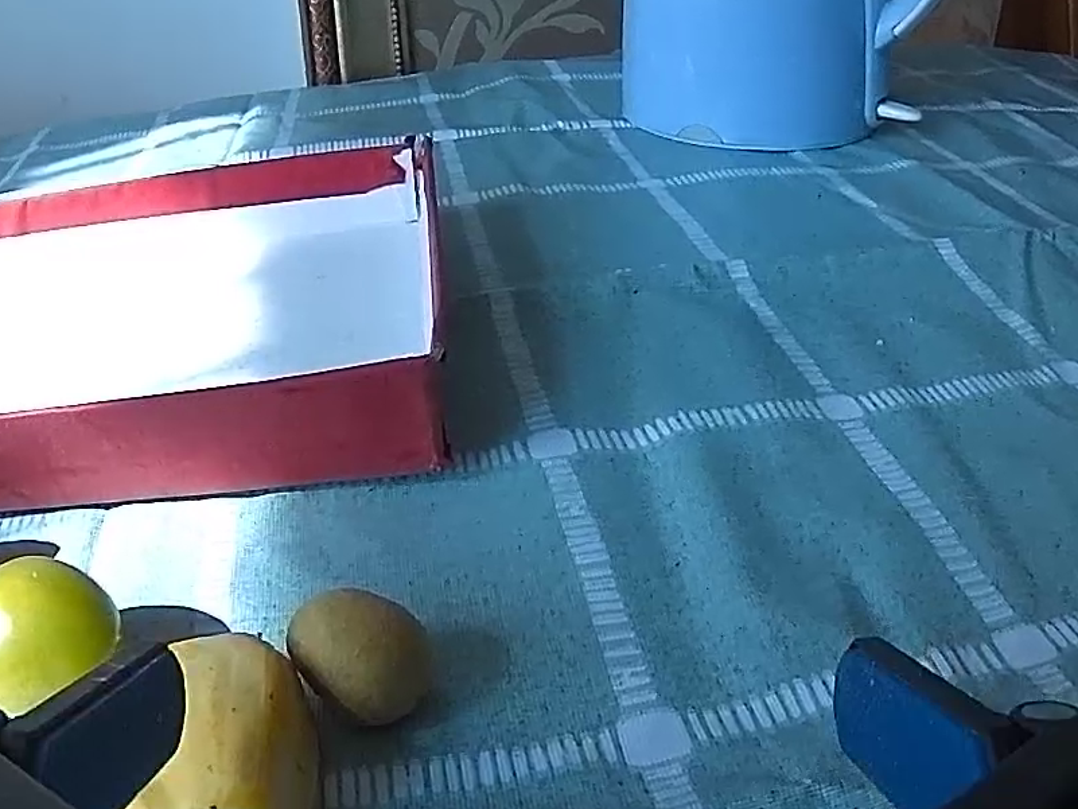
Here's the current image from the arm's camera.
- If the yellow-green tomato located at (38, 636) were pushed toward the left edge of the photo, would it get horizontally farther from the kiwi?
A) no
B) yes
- B
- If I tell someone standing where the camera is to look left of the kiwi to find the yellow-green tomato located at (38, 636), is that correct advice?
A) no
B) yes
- B
